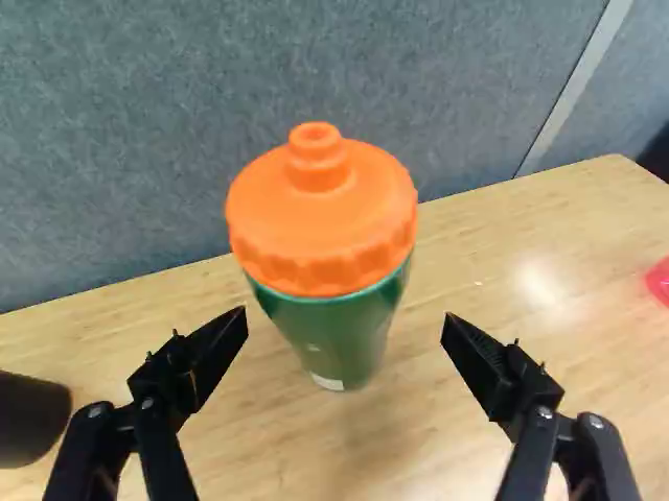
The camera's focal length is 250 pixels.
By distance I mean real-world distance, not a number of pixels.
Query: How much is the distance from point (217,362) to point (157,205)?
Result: 8.9 inches
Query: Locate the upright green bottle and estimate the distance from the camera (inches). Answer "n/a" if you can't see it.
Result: (350,338), 4.4 inches
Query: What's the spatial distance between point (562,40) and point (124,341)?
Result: 23.2 inches
